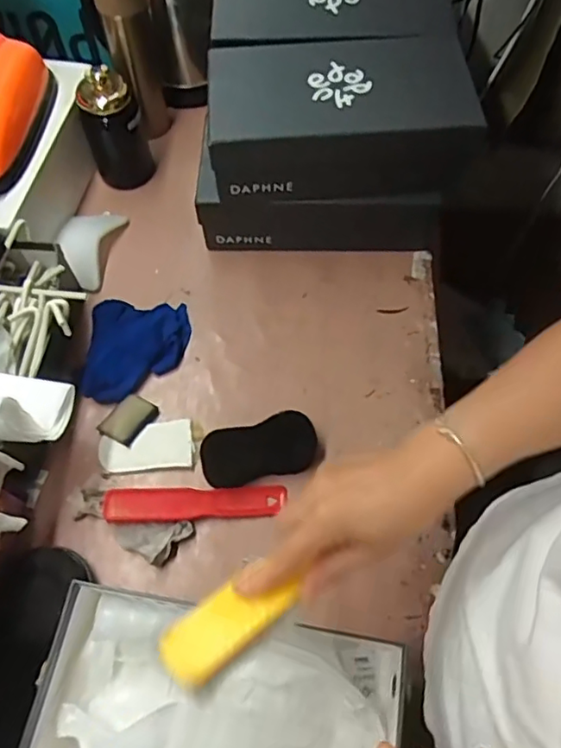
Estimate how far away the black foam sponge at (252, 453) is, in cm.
64.2
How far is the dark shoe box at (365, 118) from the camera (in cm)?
69.1
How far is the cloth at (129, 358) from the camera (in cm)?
70.3
